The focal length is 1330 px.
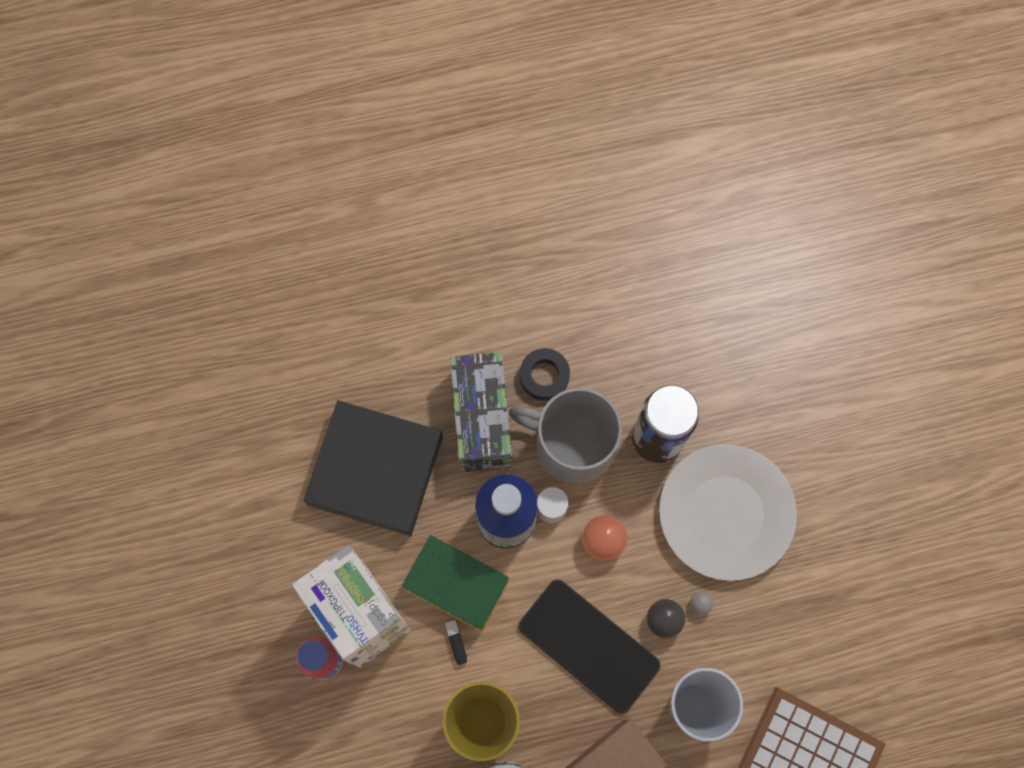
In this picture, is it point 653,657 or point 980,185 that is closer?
point 653,657

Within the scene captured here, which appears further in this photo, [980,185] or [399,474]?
[980,185]

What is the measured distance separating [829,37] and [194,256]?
82.8 cm

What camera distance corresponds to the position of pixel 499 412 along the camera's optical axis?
1.472 metres

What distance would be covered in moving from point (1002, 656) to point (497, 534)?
58.1 centimetres

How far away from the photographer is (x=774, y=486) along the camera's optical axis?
1.510m

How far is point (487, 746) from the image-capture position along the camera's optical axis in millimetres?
1432

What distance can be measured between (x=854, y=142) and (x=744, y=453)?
0.422 meters

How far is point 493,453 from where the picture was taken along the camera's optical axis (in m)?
1.460

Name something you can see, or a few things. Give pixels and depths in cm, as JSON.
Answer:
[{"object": "box", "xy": [481, 412], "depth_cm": 147.2}, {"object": "mug", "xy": [574, 434], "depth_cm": 153.3}]

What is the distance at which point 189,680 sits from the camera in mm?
1465

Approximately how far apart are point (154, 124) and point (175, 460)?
0.421 meters

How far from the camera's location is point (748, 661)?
1.474 m

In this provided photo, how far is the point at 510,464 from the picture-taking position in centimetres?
150.5

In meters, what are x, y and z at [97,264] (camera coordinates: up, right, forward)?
(0.142, -0.493, 1.586)

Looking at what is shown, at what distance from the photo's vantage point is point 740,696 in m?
1.362

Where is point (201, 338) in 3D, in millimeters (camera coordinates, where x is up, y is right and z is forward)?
(53, -364, 1563)
